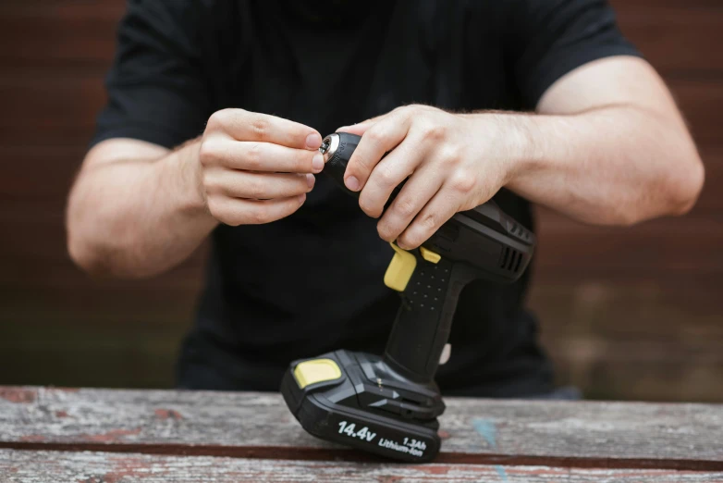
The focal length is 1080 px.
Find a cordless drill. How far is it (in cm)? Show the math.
Pixel: (414, 340)
Opposite edges: (345, 443), (489, 202)
Span in the image = √((489 − 345)² + (443 − 202)²) = 281 px
Real span ≈ 19.2 cm
Depth = focal length × real span / span in the image = 1080 × 19.2 / 281 = 73.8 cm
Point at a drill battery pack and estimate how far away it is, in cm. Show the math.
Pixel: (364, 405)
Opposite edges: (285, 376), (438, 437)
Span in the image = √((438 − 285)² + (437 − 376)²) = 165 px
Real span ≈ 11.2 cm
Depth = focal length × real span / span in the image = 1080 × 11.2 / 165 = 73.3 cm
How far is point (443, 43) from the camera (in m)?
0.943
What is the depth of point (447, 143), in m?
0.704
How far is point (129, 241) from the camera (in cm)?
87.1
